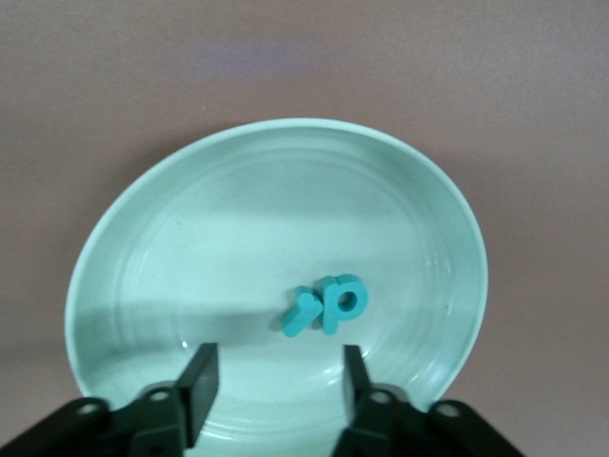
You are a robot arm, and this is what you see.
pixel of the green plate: (190, 208)
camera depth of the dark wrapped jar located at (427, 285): not visible
